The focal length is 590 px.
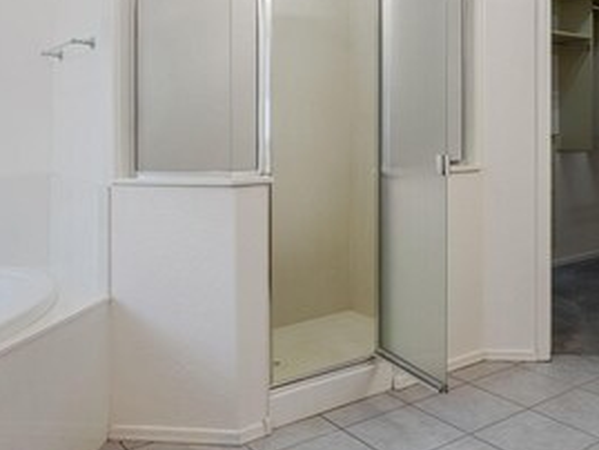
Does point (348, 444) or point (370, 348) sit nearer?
point (348, 444)

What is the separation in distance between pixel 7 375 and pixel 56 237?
931mm

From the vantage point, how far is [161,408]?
7.90ft

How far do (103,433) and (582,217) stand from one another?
404 centimetres

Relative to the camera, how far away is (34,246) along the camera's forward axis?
280 centimetres

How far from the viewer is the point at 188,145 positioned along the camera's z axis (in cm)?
272

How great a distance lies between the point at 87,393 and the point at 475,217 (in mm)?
1737

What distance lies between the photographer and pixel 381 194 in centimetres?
281

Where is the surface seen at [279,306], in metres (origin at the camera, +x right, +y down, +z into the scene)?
(-0.07, 0.40, 3.26)

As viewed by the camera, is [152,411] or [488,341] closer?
[152,411]

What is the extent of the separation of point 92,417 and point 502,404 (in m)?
1.55

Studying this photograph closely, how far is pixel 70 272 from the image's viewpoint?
2636mm

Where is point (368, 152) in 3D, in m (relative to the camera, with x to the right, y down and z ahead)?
(0.36, -0.37, 2.91)

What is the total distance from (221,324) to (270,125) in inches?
30.7

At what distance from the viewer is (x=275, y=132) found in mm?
2951

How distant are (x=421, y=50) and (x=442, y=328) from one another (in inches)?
46.1

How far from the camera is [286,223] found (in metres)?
3.16

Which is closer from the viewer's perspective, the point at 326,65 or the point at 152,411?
the point at 152,411

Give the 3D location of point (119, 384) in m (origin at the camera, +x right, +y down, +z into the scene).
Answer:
(-0.62, 0.56, 2.41)

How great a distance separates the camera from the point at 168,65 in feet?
8.38

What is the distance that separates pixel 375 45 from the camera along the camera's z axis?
9.01 ft
